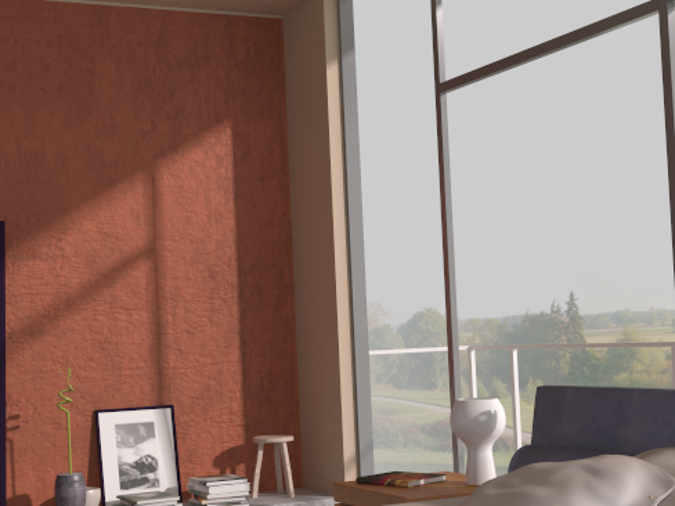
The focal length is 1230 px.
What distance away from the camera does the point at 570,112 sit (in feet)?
77.0

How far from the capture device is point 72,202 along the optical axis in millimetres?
6908

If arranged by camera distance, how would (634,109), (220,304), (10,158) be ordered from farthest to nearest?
(634,109), (220,304), (10,158)

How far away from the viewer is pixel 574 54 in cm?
2352

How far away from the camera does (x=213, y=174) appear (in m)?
7.30

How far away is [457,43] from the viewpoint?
24.1 meters

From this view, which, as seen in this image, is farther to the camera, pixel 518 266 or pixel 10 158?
pixel 518 266

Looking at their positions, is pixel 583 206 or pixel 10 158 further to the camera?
pixel 583 206

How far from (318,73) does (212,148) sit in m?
0.78

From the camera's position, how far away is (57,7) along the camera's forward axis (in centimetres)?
696

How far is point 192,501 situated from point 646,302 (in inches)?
688

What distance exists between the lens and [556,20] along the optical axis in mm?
23640

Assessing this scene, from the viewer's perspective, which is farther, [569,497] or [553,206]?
[553,206]

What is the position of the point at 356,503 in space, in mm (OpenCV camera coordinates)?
(75, 1018, 4958)

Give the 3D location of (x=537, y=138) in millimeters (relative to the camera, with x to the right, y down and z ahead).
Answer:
(3831, -2186, 23608)

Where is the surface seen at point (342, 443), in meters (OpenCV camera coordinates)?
(0.03, 1.07, 6.90)

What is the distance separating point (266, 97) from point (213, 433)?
6.74 ft

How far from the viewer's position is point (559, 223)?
76.8 feet

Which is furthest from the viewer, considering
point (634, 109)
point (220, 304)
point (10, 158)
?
point (634, 109)

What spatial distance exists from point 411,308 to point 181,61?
17042 mm

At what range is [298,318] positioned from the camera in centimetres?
743

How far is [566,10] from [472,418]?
19909 millimetres

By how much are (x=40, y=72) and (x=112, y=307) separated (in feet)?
4.54
